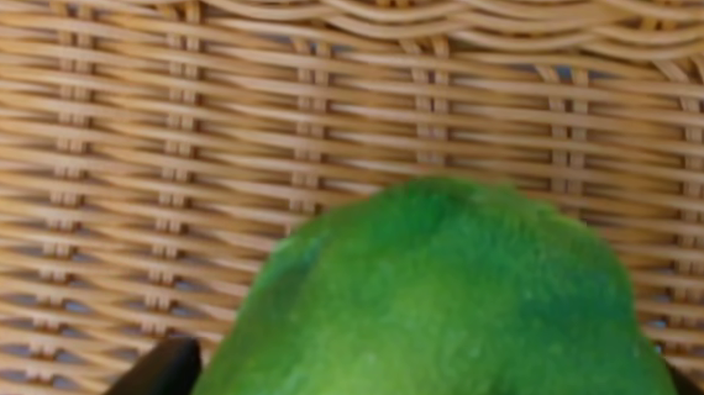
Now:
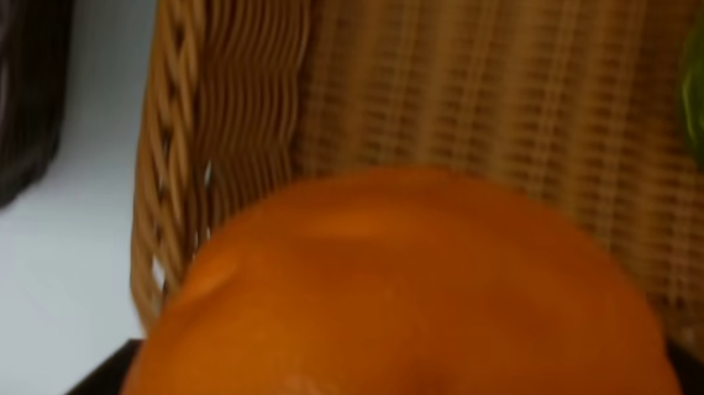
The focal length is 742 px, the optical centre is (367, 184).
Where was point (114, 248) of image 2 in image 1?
out of view
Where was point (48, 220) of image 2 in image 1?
out of view
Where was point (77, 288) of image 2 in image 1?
out of view
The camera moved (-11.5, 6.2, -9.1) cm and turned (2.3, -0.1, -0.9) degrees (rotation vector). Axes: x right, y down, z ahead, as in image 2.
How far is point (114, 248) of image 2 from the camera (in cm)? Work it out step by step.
Same point in image 1: out of view, so can't triangulate
Estimated depth ≈ 26.1 cm
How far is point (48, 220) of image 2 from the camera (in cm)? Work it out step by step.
Same point in image 1: out of view, so can't triangulate
Estimated depth ≈ 26.1 cm
